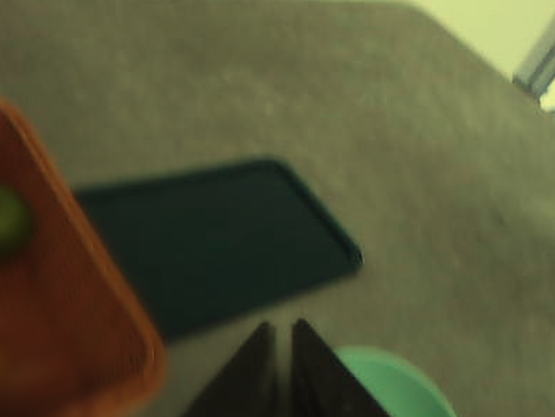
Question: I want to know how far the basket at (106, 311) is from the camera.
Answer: 416 millimeters

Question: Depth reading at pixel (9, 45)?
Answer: 675 millimeters

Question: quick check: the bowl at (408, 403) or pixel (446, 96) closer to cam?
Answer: the bowl at (408, 403)

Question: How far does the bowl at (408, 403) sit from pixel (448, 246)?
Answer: 259 millimeters

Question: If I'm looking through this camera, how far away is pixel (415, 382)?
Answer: 473 millimeters

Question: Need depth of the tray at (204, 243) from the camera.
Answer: 561 millimeters

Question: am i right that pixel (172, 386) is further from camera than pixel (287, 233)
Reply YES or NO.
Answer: NO

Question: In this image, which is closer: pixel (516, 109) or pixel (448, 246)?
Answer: pixel (448, 246)

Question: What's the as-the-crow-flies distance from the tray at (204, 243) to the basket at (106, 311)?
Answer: 156 millimeters

